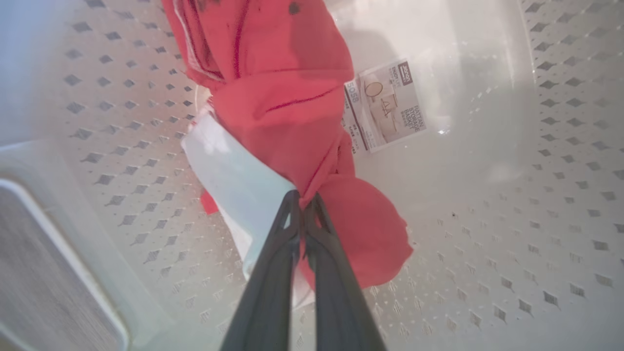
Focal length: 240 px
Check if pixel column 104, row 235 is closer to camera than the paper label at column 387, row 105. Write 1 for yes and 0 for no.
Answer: 1
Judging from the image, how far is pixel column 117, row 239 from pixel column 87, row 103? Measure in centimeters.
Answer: 8.2
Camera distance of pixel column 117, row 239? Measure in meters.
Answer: 0.146
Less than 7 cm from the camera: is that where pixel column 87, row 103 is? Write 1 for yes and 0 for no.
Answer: 0
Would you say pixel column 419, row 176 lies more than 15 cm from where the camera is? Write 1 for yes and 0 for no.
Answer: 1
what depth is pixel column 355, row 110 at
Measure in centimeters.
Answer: 20.5
